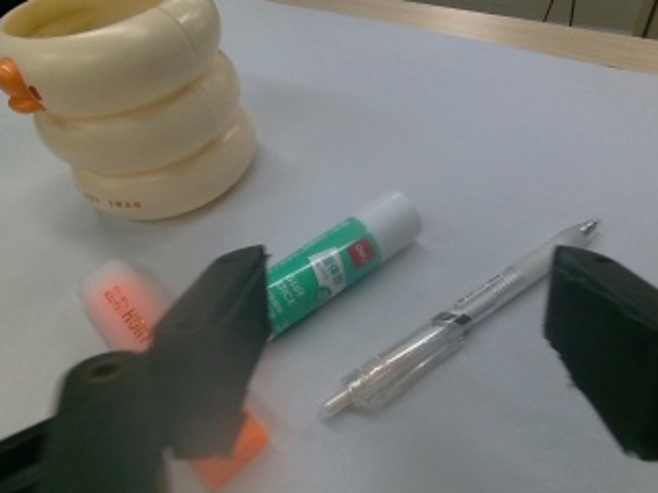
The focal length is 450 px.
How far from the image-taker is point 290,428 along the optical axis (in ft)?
0.54

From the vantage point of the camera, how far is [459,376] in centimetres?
16.4

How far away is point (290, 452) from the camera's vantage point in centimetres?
15.7

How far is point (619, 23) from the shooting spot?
1173 mm

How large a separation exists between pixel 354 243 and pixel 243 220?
0.08m

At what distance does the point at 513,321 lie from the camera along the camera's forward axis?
17.5 centimetres

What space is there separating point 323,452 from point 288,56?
0.32 m

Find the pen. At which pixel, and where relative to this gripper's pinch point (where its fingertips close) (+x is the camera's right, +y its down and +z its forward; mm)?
[467,309], offset (38, 19, 66)

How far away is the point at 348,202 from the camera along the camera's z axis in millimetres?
240

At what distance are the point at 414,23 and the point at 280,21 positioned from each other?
0.13 m

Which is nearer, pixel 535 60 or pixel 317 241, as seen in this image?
pixel 317 241

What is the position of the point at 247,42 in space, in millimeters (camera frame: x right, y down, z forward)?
(-71, -181, 402)

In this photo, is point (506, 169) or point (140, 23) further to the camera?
point (506, 169)

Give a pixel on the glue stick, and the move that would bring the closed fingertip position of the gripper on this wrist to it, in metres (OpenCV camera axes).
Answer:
(338, 259), offset (-0.014, -0.001, 0.073)

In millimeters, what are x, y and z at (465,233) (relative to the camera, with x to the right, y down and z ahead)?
(66, -6, 211)

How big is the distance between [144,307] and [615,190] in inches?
9.03

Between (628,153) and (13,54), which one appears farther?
(628,153)

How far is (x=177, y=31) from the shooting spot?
0.20m

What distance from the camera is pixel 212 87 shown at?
22.2cm
